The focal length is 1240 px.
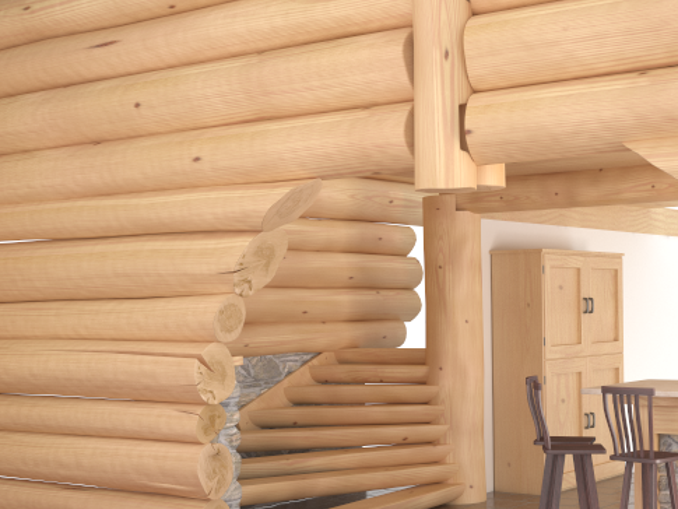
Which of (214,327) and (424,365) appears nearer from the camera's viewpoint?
(214,327)

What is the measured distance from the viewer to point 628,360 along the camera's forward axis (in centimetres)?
1483

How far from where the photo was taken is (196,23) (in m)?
9.17

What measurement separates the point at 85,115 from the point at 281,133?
79.1 inches

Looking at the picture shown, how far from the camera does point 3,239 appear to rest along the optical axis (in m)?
10.7

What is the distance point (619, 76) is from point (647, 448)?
2.86 meters

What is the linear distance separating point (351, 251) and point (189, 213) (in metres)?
3.76

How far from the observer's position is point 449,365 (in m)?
11.6

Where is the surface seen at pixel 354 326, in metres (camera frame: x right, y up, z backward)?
(0.16, -0.73, -12.52)

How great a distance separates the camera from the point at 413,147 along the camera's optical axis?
797 centimetres

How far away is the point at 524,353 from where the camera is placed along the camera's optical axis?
39.6 feet

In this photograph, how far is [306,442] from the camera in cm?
1109

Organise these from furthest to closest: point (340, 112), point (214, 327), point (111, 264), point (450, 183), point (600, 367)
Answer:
point (600, 367), point (111, 264), point (214, 327), point (340, 112), point (450, 183)

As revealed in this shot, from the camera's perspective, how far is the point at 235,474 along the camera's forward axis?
937cm

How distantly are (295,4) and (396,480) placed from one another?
4.44 metres

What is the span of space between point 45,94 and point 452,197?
378cm

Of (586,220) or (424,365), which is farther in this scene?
(586,220)

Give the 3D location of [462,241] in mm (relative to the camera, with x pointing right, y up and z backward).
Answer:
(1158, 123, -11653)

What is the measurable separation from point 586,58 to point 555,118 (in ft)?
1.26

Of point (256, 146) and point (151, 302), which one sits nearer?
point (256, 146)

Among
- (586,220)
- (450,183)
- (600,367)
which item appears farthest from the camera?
(586,220)

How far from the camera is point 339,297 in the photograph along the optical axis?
1233 centimetres

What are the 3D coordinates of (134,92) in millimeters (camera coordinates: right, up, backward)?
(-1524, 1202, -9451)
